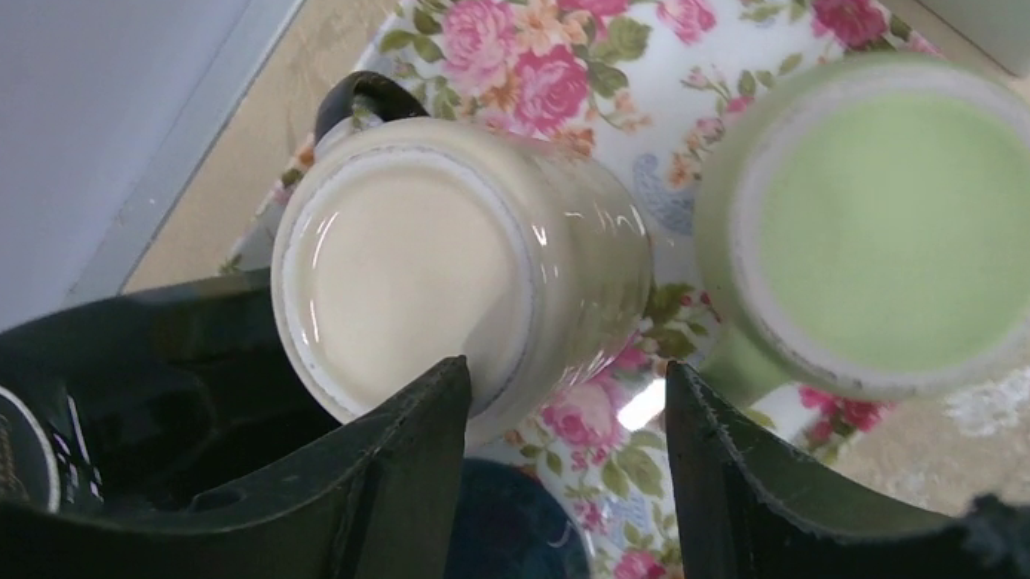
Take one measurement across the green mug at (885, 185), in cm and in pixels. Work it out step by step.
Actual span: about 6.0 cm
Opposite edges: (882, 55), (892, 399)
Span in pixels = sqrt((892 - 882)^2 + (399 - 55)^2) = 344 px
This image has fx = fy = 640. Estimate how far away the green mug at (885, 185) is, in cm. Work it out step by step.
Depth = focal length * actual span / span in pixels = 640 * 6.0 / 344 = 11.2 cm
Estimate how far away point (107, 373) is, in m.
0.162
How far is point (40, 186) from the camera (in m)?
0.274
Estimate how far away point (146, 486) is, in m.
0.161
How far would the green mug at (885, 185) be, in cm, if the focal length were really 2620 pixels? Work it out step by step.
Depth = focal length * actual span / span in pixels = 2620 * 6.0 / 344 = 45.7 cm
